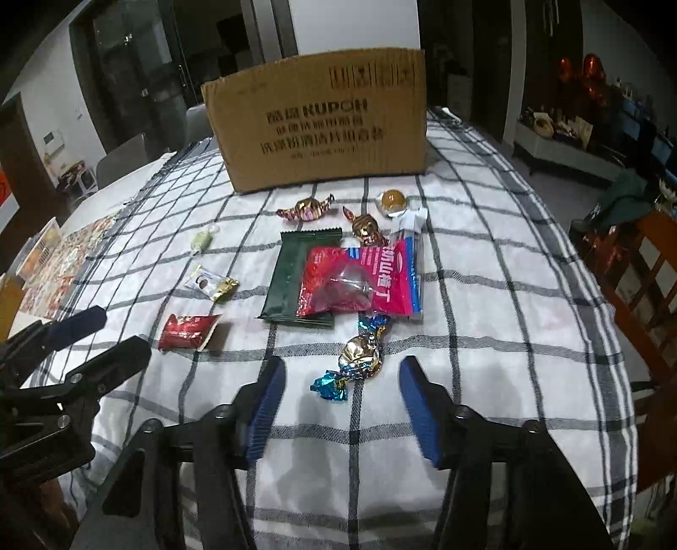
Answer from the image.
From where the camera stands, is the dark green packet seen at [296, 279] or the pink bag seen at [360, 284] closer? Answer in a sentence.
From the camera's viewpoint, the closer of the dark green packet seen at [296, 279] and the pink bag seen at [360, 284] is the pink bag.
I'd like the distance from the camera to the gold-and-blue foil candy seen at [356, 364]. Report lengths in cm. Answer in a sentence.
From where the picture was taken, the gold-and-blue foil candy seen at [356, 364] is about 14.7 cm away.
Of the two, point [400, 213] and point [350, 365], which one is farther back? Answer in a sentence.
Of the two, point [400, 213] and point [350, 365], the farther is point [400, 213].
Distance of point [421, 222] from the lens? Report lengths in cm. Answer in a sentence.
In this image, the depth of point [421, 222] is roughly 21.4 cm.
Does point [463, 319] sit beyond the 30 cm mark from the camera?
No.
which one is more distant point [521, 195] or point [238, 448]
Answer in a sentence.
Measured from the camera, the farther of point [521, 195] and point [238, 448] is point [521, 195].
